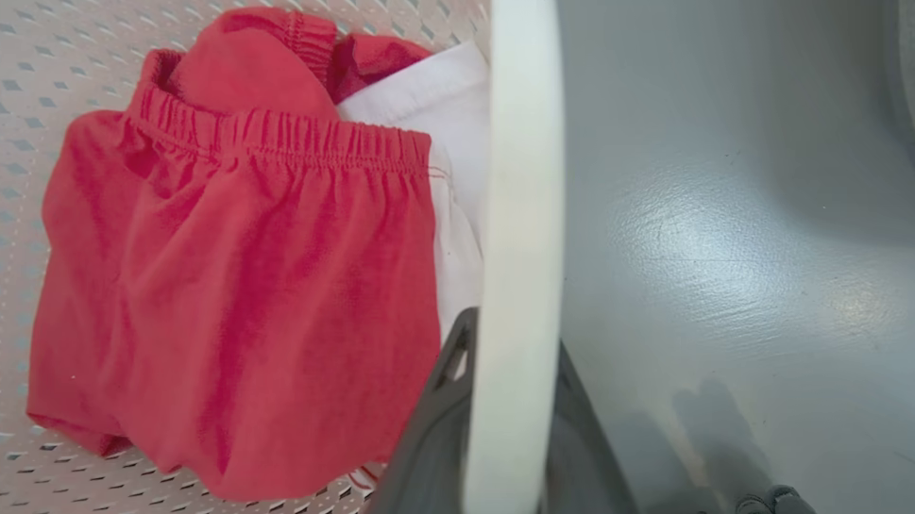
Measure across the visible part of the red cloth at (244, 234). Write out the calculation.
Real size ≈ 18.2 cm
Endpoints: (222, 496), (263, 10)
Size in the image = √((263 − 222)² + (496 − 10)²) = 488 px
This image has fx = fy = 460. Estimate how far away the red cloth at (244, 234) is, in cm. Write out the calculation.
Distance = focal length × real size / size in the image = 460 × 18.2 / 488 = 17.2 cm
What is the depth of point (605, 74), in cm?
31.4
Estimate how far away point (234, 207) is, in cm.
16.1
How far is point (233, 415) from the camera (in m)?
0.161
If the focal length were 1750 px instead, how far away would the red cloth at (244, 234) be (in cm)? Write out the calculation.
Distance = focal length × real size / size in the image = 1750 × 18.2 / 488 = 65.3 cm
